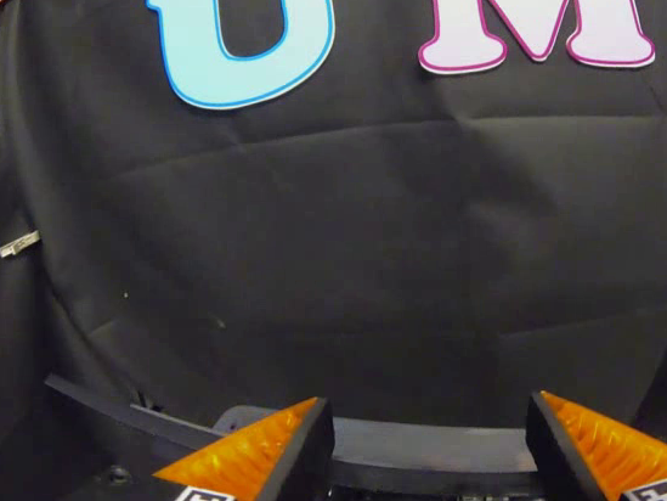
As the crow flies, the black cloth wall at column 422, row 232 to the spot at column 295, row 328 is 30.1 cm.
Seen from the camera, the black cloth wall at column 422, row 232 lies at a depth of 56.2 cm.
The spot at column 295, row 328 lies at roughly 69.2 cm from the camera.
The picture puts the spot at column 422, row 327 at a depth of 63.5 cm.
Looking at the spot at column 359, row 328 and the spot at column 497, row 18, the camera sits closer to the spot at column 497, row 18.
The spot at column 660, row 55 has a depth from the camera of 35.5 cm.
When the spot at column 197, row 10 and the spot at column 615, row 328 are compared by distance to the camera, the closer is the spot at column 197, row 10.
